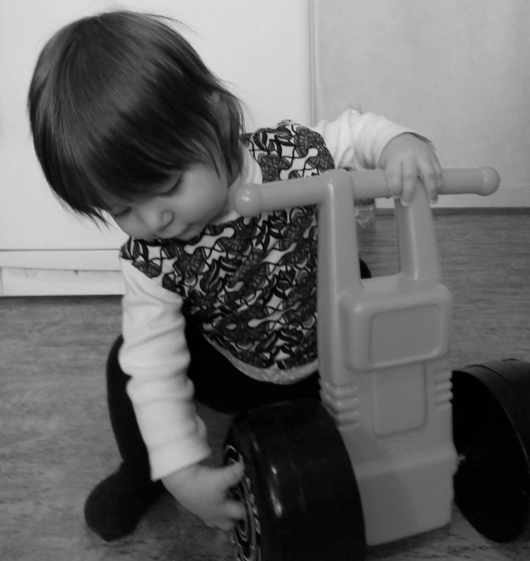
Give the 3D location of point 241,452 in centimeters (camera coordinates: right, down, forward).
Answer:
(-2, 14, 48)

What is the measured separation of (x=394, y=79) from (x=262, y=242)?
1110 millimetres

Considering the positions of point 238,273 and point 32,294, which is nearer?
point 238,273

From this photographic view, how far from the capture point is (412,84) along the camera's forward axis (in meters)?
1.54

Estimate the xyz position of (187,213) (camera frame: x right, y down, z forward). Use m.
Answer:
(-0.06, -0.05, 0.49)

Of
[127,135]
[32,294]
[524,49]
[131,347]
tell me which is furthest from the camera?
[524,49]

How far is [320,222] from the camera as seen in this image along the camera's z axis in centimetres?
48

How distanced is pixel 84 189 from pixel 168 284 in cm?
13

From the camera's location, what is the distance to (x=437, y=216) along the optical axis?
1.59m

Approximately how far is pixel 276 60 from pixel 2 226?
0.56 metres

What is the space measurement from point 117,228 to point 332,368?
2.26 ft

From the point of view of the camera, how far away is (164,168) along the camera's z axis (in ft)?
1.52

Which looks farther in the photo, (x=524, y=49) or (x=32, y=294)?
(x=524, y=49)

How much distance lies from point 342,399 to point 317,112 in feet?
3.90

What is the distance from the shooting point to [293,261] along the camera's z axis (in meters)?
0.61

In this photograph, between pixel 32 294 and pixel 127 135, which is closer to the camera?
pixel 127 135

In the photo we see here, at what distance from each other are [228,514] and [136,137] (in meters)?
0.32

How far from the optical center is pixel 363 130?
0.63 metres

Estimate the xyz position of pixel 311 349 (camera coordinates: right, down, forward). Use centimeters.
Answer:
(5, 8, 67)

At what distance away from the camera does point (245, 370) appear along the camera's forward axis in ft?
2.18

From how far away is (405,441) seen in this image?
518 millimetres

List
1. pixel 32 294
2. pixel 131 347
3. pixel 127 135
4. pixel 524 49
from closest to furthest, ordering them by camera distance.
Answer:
pixel 127 135 → pixel 131 347 → pixel 32 294 → pixel 524 49

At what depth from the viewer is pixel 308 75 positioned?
3.17 ft
